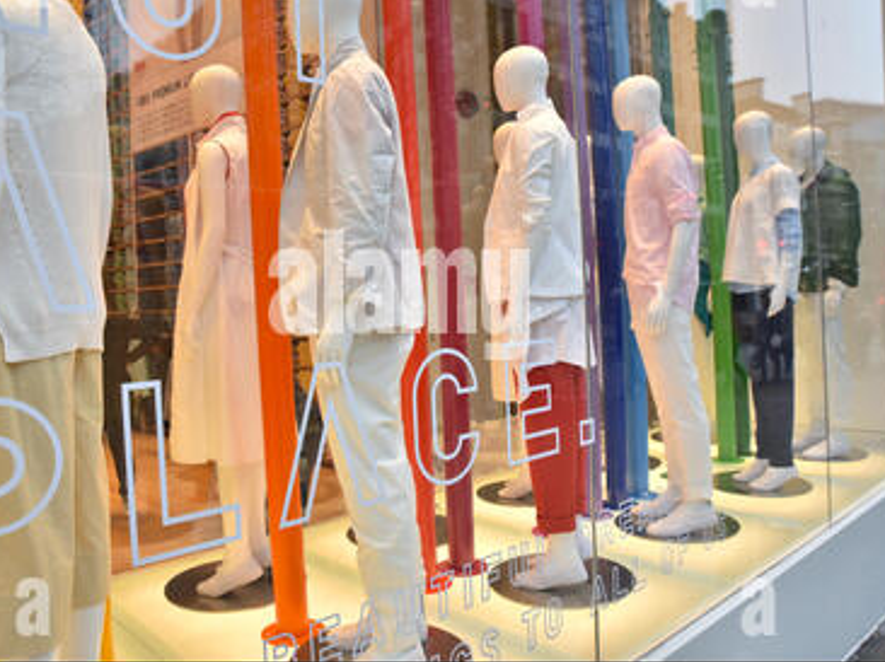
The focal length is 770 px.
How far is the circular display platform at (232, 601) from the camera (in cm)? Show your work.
Edge pixels: (163, 588), (272, 588)
Physical span: about 22.6 cm
Apparent span = 272 - 163 = 109 px
Distance from the camera = focal length * physical span / apparent span = 770 * 22.6 / 109 = 159.7 cm
